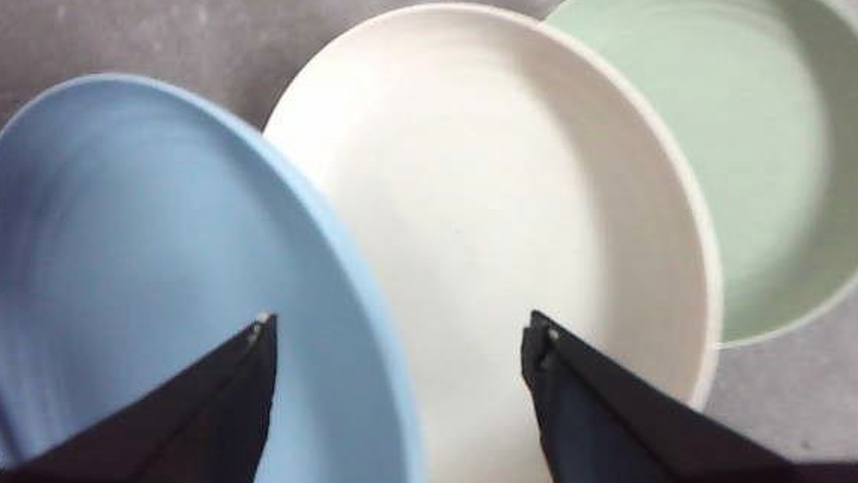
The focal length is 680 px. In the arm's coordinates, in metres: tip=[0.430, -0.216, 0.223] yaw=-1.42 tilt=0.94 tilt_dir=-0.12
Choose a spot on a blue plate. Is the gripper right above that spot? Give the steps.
Blue plate: at (136, 223)
Spot straight below the gripper: (343, 391)
Gap right in the picture ≈ -0.058 m
Gap up in the picture ≈ 0.060 m
Picture right, in the arm's axes = (cos(yaw), sin(yaw)) = (cos(-1.42), sin(-1.42)) = (0.150, -0.989)
Picture up, in the arm's axes = (-sin(yaw), cos(yaw)) = (0.989, 0.150)
Move = gap right × picture right + gap up × picture up = -0.058 × (0.150, -0.989) + 0.060 × (0.989, 0.150) = (0.051, 0.066) m
New position = tip + move = (0.430, -0.216) + (0.051, 0.066) = (0.481, -0.150) m
Distance to move = √(0.051² + 0.066²) = 0.083 m
Lined up (within 0.02 m)? 0.083 ≥ 0.02, so no
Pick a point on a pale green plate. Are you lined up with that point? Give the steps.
Pale green plate: at (750, 62)
Spot straight below the gripper: (343, 391)
Gap right in the picture ≈ 0.213 m
Gap up in the picture ≈ 0.191 m
Picture right, in the arm's axes = (cos(yaw), sin(yaw)) = (cos(-1.42), sin(-1.42)) = (0.150, -0.989)
Picture up, in the arm's axes = (-sin(yaw), cos(yaw)) = (0.989, 0.150)
Move = gap right × picture right + gap up × picture up = 0.213 × (0.150, -0.989) + 0.191 × (0.989, 0.150) = (0.221, -0.182) m
New position = tip + move = (0.430, -0.216) + (0.221, -0.182) = (0.651, -0.398) m
Distance to move = √(0.221² + (-0.182)²) = 0.286 m
Lined up (within 0.02 m)? 0.286 ≥ 0.02, so no
